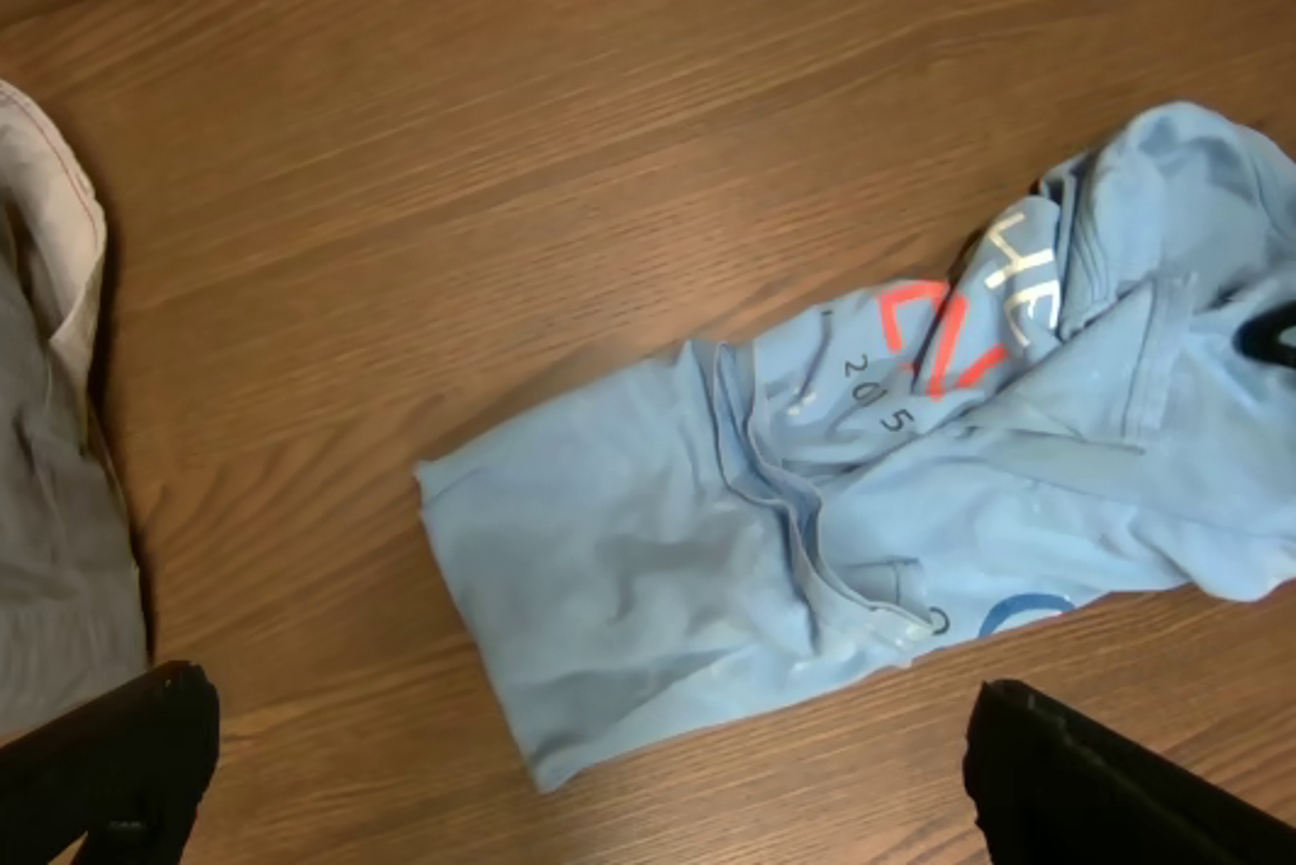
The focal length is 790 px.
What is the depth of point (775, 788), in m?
0.395
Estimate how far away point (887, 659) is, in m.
0.353
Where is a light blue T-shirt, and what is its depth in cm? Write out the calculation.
Pixel: (834, 495)
Opposite edges: (439, 557), (1233, 348)
Apparent size = sqrt((1233 - 439)^2 + (557 - 348)^2) = 821 px
Physical size: about 38.9 cm
Distance from the camera = focal length * physical size / apparent size = 790 * 38.9 / 821 = 37.4 cm
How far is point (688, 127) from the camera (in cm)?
40.7
